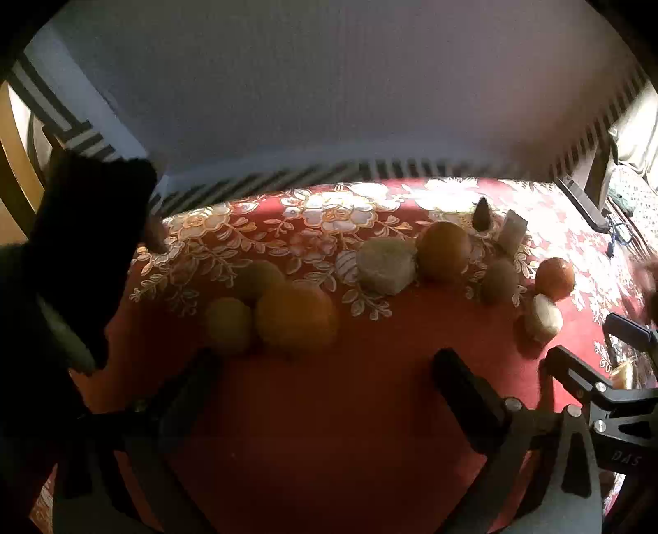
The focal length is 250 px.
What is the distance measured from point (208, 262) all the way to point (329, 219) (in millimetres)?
86

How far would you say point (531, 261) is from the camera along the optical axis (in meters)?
0.152

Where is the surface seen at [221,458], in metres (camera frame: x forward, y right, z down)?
(0.084, -0.047, 0.081)

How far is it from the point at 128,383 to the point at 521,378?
0.220 meters

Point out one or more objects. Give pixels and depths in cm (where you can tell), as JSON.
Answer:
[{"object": "small orange", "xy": [555, 278]}, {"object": "kiwi-like fruit", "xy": [500, 281], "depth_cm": 11.8}, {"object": "white foam-netted fruit", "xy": [387, 265], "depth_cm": 12.6}, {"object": "grey box wall", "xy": [329, 103]}, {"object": "red flowered tablecloth", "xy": [329, 411], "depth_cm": 10.0}, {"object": "yellow fruit", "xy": [228, 325], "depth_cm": 10.1}]

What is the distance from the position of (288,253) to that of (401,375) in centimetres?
9.6

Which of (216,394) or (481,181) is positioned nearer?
(216,394)

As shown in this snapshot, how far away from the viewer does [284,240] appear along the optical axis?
0.524 ft

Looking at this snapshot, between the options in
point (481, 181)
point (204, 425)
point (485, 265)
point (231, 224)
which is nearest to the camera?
point (204, 425)

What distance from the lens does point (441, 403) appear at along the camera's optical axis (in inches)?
3.92

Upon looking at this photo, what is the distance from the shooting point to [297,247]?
0.511 ft

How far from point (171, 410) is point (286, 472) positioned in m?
0.054

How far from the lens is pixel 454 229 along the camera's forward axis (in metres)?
0.122

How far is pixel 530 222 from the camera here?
0.181 metres

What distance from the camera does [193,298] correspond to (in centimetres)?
13.3

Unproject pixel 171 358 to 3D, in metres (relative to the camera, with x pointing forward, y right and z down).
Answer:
(0.111, -0.083, 0.044)

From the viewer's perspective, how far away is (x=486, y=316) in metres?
0.126

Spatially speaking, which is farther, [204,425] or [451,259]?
[451,259]
